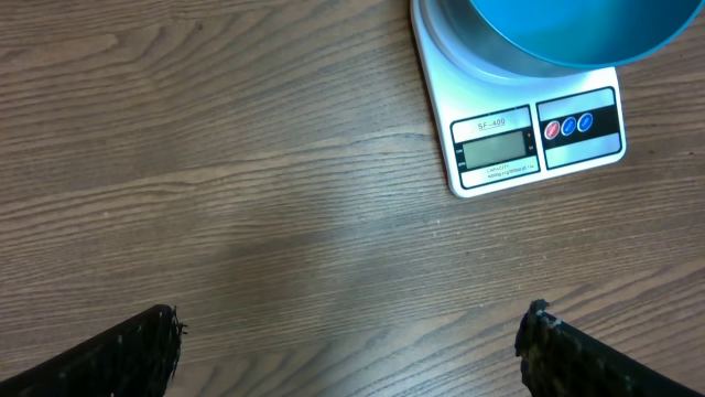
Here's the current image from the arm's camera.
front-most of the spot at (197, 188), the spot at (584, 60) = The spot at (584, 60)
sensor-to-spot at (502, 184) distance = 29.2 cm
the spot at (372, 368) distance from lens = 29.8 cm
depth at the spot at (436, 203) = 30.4 cm
